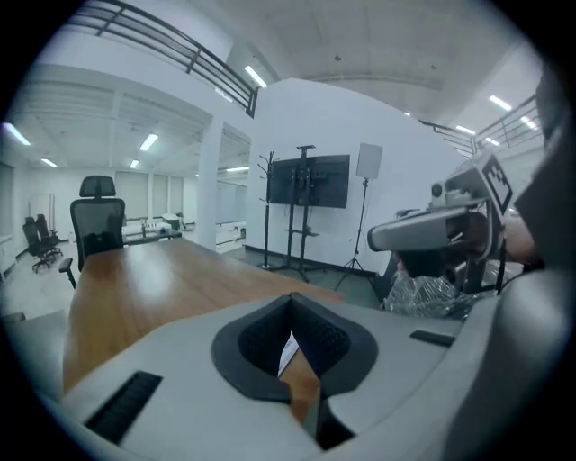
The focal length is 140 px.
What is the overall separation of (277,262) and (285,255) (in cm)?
20.5

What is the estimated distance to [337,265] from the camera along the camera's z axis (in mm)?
2012

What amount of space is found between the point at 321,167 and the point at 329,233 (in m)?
0.961

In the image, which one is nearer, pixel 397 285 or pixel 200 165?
pixel 397 285

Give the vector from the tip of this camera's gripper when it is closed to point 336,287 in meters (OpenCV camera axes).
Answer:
(0.574, 0.662, 1.444)

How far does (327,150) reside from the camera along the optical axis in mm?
1907

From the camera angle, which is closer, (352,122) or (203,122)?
(352,122)

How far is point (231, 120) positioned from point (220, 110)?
282mm

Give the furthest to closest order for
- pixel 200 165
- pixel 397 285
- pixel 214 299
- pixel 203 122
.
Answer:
1. pixel 203 122
2. pixel 200 165
3. pixel 397 285
4. pixel 214 299

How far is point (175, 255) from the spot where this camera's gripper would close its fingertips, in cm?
66.4

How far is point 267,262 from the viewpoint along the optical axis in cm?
217.4

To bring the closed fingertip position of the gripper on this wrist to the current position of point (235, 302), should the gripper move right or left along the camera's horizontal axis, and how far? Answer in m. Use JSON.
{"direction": "left", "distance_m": 0.142}

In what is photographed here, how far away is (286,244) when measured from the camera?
7.577 feet

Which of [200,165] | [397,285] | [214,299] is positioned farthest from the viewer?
[200,165]

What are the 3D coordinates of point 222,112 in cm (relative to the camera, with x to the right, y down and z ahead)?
(-107.4, -191.5, 167.3)

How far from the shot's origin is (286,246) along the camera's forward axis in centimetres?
231.2

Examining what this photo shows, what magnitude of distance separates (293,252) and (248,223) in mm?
1070

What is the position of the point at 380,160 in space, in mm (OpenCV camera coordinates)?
(1062, -804, 1311)

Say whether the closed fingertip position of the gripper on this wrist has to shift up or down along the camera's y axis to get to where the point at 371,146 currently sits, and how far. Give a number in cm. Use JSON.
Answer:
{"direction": "up", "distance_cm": 101.1}

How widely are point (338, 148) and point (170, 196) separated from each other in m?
6.205

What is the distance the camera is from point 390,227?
4.20 inches

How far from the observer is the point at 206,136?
1.665 meters

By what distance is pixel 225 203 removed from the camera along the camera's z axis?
268.9 cm

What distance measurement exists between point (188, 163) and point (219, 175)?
1.523 m

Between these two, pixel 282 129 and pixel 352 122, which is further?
pixel 282 129

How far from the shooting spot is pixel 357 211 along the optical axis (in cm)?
183.4

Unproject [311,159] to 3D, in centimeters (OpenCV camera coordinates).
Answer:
(30.8, -94.0, 169.7)
